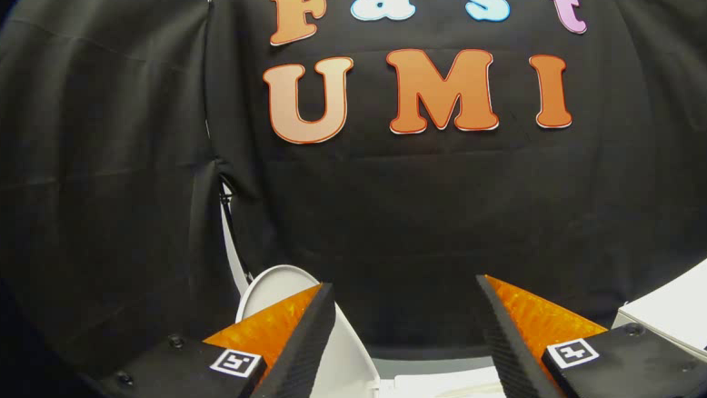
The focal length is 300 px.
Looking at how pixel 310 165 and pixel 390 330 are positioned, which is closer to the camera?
pixel 310 165

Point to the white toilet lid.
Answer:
(343, 382)

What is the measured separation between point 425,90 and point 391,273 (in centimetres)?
83.6

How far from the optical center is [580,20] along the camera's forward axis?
2.733 ft

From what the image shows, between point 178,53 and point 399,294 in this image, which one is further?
point 399,294

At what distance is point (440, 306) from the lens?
3.921ft

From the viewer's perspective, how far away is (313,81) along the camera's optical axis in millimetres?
1023

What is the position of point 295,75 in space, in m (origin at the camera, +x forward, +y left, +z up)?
(1.023, 0.234, 0.521)

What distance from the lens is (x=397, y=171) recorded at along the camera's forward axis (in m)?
1.060

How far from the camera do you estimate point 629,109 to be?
33.39 inches

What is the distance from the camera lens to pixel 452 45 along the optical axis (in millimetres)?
943

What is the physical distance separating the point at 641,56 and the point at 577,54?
442 millimetres

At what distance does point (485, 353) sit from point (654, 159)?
1408 mm

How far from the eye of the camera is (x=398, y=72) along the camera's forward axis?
978 millimetres

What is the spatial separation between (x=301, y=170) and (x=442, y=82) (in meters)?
0.651

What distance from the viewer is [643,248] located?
2.970 feet

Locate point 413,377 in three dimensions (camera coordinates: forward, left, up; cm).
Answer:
(65.4, -13.0, -55.9)
